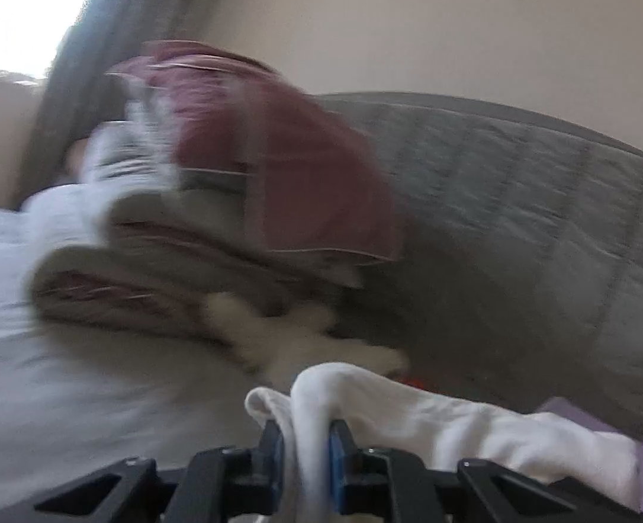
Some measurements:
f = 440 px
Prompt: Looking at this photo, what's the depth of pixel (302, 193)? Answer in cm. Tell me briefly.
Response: The camera sees pixel (302, 193) at a depth of 60.9 cm.

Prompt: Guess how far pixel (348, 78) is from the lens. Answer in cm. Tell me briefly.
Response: The range from the camera to pixel (348, 78) is 137.0 cm.

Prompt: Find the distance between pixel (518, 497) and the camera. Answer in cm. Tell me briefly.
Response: Pixel (518, 497) lies at roughly 7.3 cm from the camera.

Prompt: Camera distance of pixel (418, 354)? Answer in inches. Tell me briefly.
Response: Along the camera's viewing axis, pixel (418, 354) is 33.5 in out.

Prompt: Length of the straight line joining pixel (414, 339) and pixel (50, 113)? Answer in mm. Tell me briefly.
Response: The segment joining pixel (414, 339) and pixel (50, 113) has a length of 2029 mm.

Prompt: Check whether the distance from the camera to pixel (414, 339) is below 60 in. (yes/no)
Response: yes

